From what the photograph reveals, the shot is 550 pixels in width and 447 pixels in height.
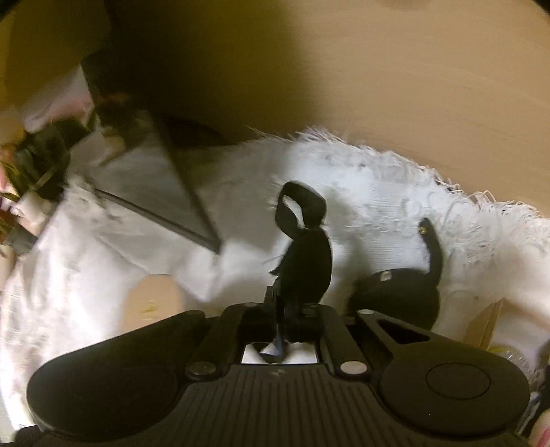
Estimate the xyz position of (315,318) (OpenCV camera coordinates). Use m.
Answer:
(0.014, 0.028, 0.087)

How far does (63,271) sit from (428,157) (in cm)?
62.1

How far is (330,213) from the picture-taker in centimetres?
23.7

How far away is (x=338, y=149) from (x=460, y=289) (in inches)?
6.86

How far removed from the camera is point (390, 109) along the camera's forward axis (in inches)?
7.44

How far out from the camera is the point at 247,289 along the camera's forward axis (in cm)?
30.4

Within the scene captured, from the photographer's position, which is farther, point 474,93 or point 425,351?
point 474,93

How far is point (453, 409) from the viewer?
37 millimetres

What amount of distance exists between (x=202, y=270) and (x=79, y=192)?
310 millimetres

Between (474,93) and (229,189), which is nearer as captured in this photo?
(474,93)

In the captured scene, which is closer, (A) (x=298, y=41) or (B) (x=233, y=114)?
(A) (x=298, y=41)

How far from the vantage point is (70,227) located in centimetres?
43.1

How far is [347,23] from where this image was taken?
0.471ft

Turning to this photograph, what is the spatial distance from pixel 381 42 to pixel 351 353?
0.209 meters

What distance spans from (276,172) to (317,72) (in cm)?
10.8

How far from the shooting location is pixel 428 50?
12.8 cm

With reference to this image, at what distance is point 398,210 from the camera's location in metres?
0.207

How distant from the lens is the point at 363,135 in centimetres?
22.1

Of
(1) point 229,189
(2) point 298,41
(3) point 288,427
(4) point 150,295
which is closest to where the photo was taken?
(3) point 288,427

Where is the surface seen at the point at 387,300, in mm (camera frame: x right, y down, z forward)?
(90, 51, 192)

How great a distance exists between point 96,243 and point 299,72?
16.53 inches

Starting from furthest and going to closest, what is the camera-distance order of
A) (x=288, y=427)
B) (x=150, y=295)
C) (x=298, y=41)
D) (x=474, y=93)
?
(x=150, y=295)
(x=298, y=41)
(x=474, y=93)
(x=288, y=427)

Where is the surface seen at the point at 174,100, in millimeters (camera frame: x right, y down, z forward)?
(-144, -193, 306)
